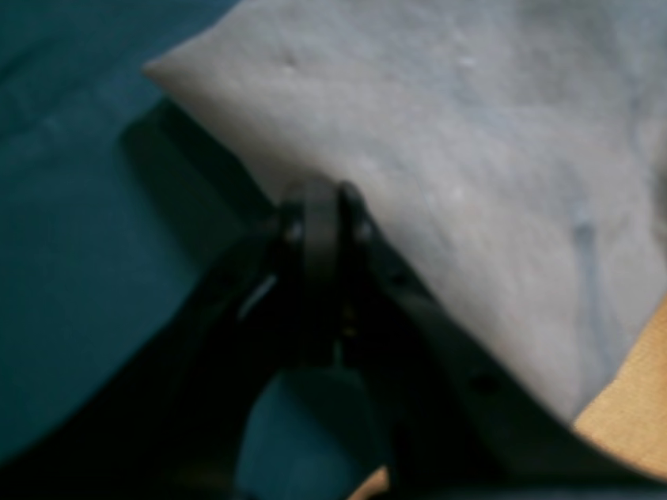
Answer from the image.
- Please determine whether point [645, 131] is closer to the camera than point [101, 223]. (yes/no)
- no
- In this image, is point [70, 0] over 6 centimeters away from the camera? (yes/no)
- yes
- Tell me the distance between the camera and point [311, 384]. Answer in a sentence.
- It's roughly 14.7 centimeters from the lens.
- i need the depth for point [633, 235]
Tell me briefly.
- Close to 15.9 centimeters.
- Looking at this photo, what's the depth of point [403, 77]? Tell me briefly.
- Roughly 14.3 centimeters.
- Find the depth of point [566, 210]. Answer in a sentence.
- I'd say 15.3 centimeters.
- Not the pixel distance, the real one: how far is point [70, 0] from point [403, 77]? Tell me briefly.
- Estimated: 10.6 centimeters.
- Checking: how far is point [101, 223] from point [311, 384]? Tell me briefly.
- Estimated: 8.6 centimeters.
